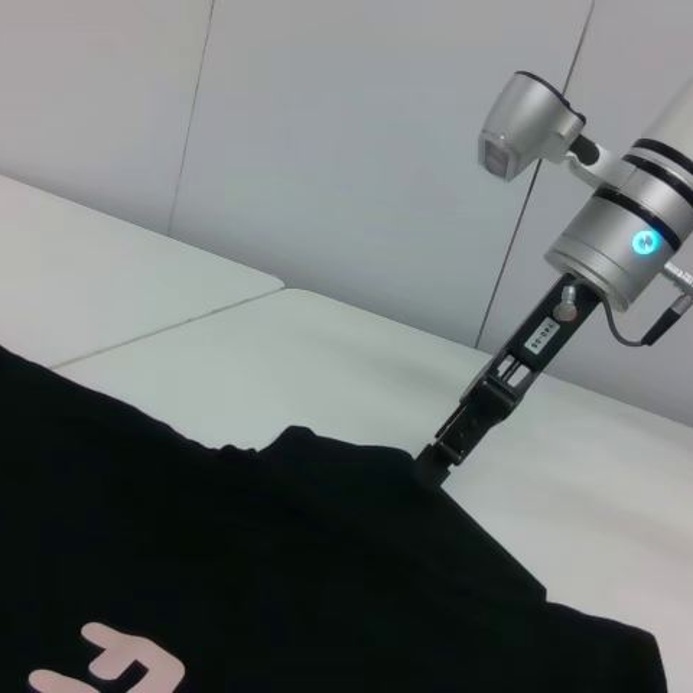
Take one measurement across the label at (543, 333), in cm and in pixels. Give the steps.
Physical size ≈ 2.0 cm
Edges: (531, 349), (554, 320)
Apparent size = √((554 − 531)² + (349 − 320)²) = 37 px
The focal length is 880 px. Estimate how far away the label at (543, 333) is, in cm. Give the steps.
Distance = focal length × physical size ÷ apparent size = 880 × 2.0 ÷ 37 = 47.6 cm
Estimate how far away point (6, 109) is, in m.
1.04
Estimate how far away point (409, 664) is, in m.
0.38
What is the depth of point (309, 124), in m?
0.92
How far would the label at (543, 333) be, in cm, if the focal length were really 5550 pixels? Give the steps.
Distance = focal length × physical size ÷ apparent size = 5550 × 2.0 ÷ 37 = 300.0 cm
